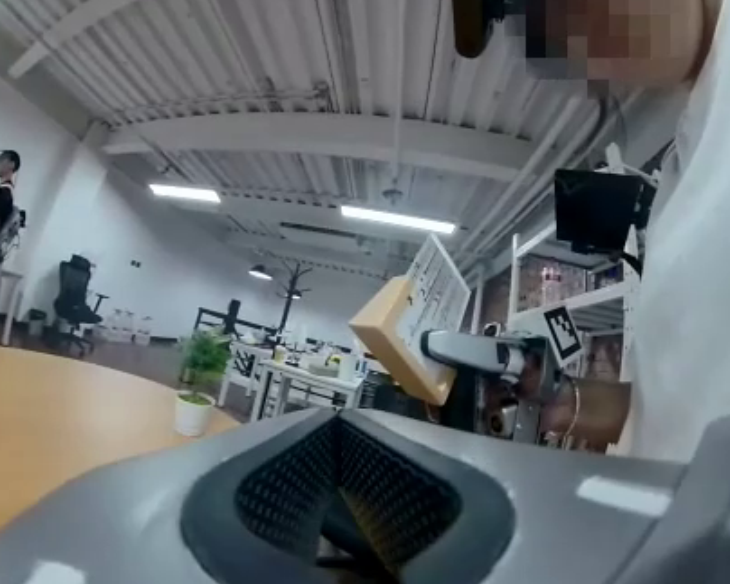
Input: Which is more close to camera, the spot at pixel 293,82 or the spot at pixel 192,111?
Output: In the comparison between the spot at pixel 293,82 and the spot at pixel 192,111, the closer to the camera is the spot at pixel 293,82.
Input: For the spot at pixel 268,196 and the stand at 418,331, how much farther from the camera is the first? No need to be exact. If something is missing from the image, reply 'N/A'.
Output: The extra depth of the spot at pixel 268,196 over the stand at 418,331 is 13 ft.
